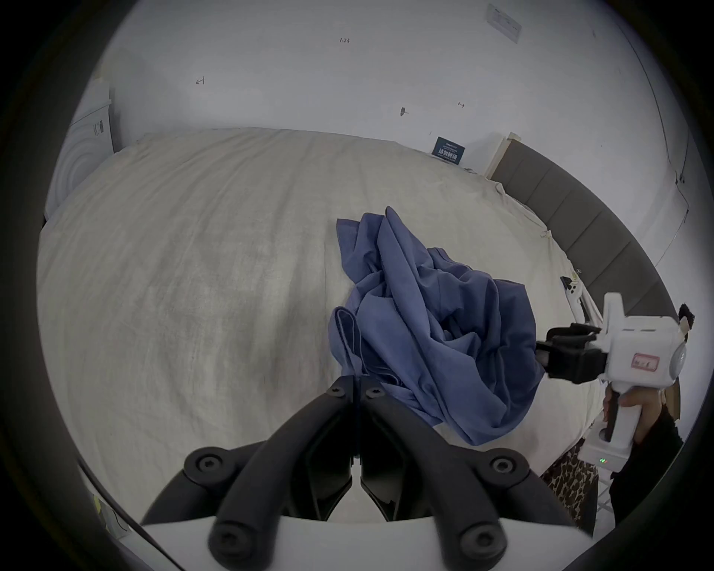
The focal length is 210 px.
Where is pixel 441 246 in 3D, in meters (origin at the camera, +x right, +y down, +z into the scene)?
(0.149, -0.070, 0.352)

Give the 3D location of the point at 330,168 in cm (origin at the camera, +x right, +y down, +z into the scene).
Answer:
(-6.4, -27.6, 44.5)

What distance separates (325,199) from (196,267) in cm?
23.8

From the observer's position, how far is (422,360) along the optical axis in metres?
0.171

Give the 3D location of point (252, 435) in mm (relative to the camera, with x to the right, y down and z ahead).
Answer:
(-87, 123, 131)

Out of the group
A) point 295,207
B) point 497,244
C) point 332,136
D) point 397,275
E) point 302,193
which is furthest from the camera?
point 332,136

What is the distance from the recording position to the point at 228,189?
1.020 ft

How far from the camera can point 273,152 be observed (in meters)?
0.458

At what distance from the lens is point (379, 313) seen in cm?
19.4

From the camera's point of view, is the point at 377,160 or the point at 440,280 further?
the point at 377,160

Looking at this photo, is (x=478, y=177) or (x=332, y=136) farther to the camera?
(x=478, y=177)

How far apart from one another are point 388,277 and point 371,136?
93.4 centimetres

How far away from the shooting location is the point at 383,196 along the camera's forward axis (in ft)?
1.351

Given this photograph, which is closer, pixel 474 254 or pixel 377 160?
pixel 474 254

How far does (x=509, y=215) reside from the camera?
1.919ft

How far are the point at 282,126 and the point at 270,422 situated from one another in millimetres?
1071

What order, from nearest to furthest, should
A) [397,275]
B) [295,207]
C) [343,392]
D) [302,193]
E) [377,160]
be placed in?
[343,392] → [397,275] → [295,207] → [302,193] → [377,160]

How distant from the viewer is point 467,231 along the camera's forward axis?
41.8 cm

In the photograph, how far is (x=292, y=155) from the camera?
0.465 meters

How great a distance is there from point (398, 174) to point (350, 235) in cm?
36.2

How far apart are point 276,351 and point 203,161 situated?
0.517 metres

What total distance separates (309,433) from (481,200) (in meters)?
0.757

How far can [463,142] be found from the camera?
85.4 centimetres
